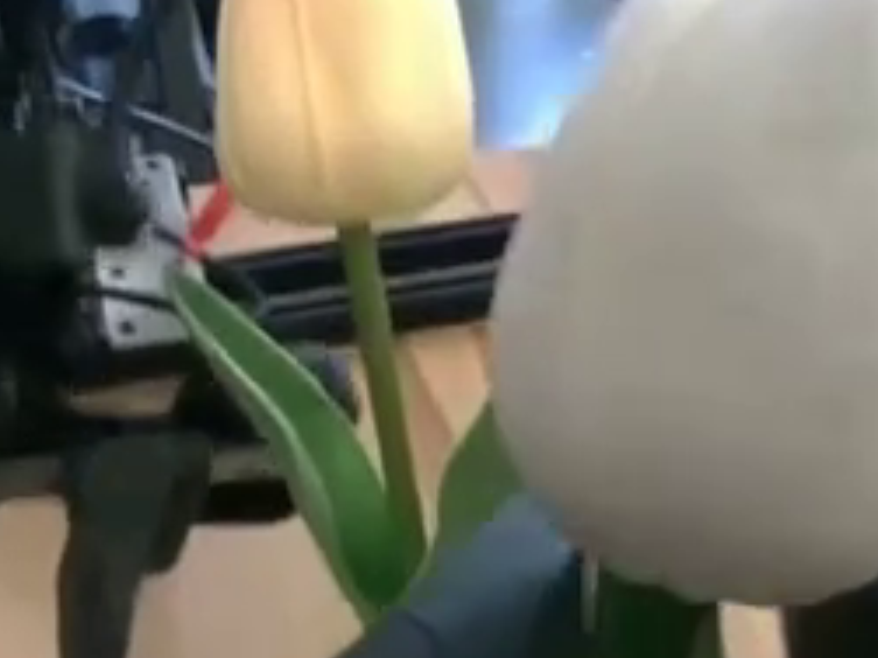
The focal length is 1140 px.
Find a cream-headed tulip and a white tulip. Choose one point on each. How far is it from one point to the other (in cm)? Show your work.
Cream-headed tulip: at (344, 75), depth ~ 14.8 cm
White tulip: at (764, 285), depth ~ 6.7 cm
Difference in the image plane ~ 5.3 cm
Depth difference = 14.8 - 6.7 = 8.1 cm
Distance = sqrt(difference in the image plane**2 + depth difference**2) = sqrt(5.3**2 + 8.1**2) = 9.7 cm
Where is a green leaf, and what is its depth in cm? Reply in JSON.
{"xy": [306, 428], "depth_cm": 17.9}
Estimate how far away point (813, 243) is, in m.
0.066
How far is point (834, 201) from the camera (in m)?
0.066
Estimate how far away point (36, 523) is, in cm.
47.6
